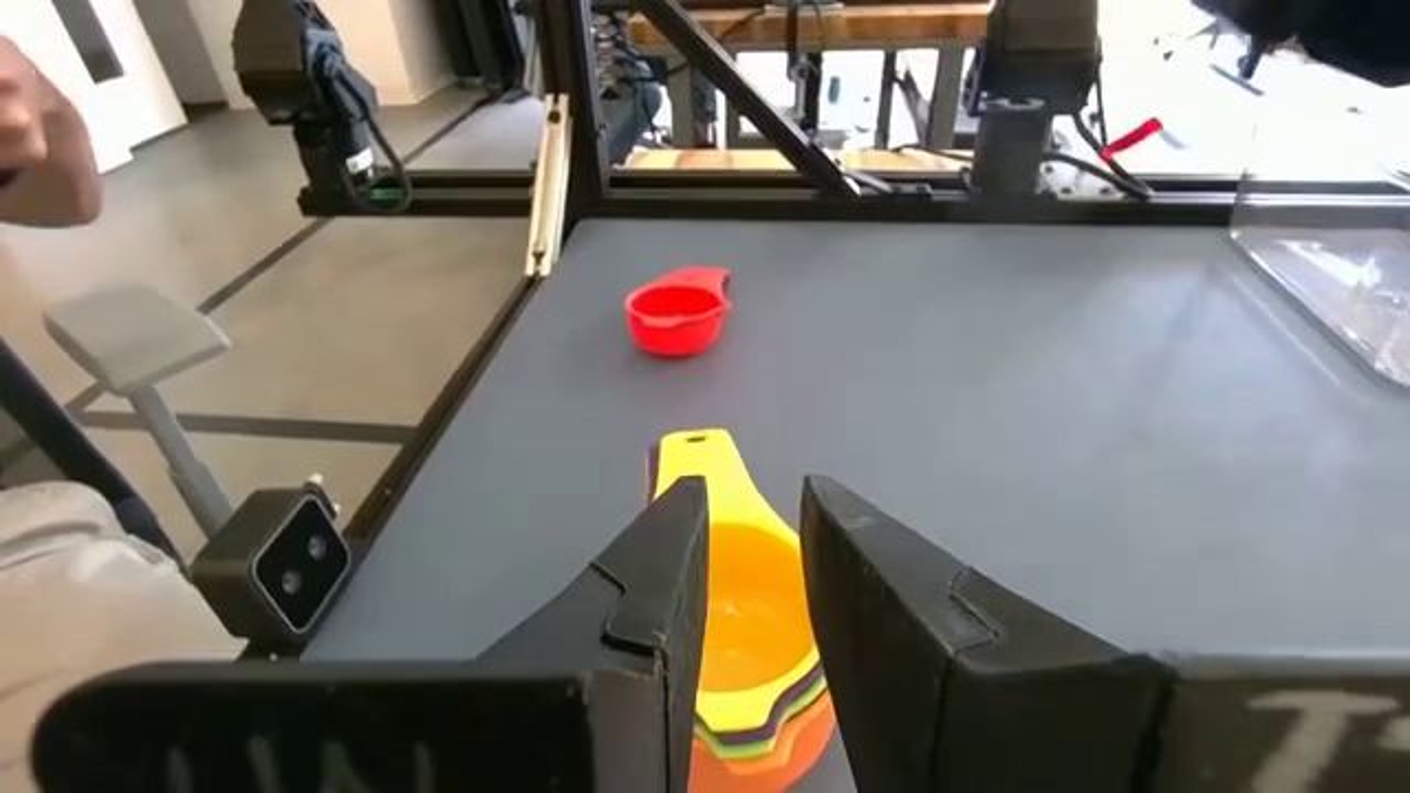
What's the minimum gripper opening that fits around the red cup? About 6.4 centimeters, judging by the image.
Find the distance between the red cup and the camera. Roughly 47.0 centimeters from the viewpoint.
